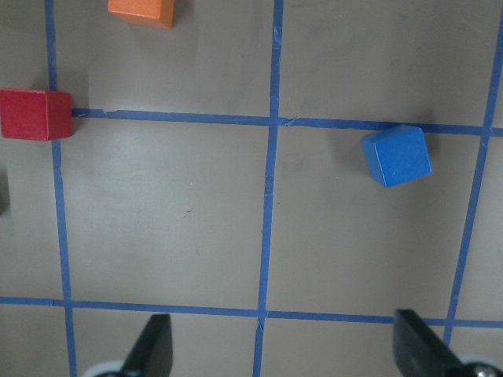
Looking at the picture, are the fingertips to the right or to the left of the blue block at (397, 157)?
=> Left.
Direction check: does moving the red block at (32, 114) to the blue block at (397, 157) mean going left or right in the image?
=> Right.
Hey, if I nudge the gripper 0.1 meters forward, are the fingertips going to end up short of the red block at (32, 114)? (yes/no)
=> Yes.
